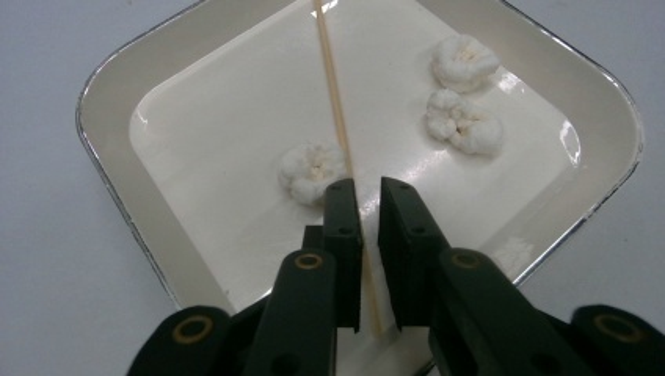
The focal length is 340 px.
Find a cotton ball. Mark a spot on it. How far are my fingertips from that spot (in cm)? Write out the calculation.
Where the fingertips would meet: pixel (361, 210), depth: about 11.4 cm
Cotton ball: pixel (311, 171), depth: about 11.5 cm
Ahead = object depth - fingertip depth = 11.5 - 11.4 = 0.1 cm
Right of the fingertips: about -1.7 cm
Down from the fingertips: about -1.3 cm
Distance = sqrt(ahead^2 + right^2 + down^2) = sqrt(0.1^2 + (-1.7)^2 + (-1.3)^2) = 2.1 cm
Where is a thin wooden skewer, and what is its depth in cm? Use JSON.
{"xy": [334, 94], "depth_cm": 13.6}
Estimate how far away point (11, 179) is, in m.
0.133
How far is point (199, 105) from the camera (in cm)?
13.9
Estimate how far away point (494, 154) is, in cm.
12.2
